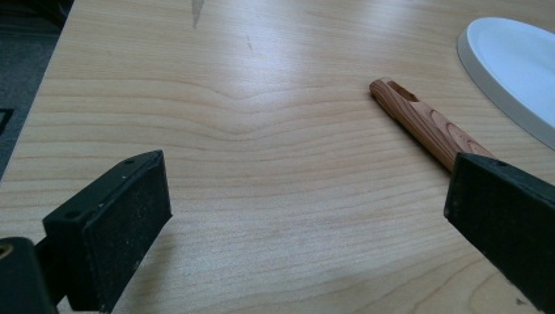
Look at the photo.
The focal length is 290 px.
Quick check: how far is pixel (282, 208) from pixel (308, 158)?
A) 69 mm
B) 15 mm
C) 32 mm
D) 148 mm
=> C)
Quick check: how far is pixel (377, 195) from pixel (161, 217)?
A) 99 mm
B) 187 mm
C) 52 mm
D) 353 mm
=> A)
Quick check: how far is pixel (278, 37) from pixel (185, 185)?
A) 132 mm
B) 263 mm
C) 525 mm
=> A)
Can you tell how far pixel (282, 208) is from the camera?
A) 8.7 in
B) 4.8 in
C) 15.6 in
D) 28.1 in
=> B)
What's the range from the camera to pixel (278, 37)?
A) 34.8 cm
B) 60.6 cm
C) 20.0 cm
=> C)
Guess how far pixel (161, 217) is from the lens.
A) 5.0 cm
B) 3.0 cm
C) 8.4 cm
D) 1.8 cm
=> C)
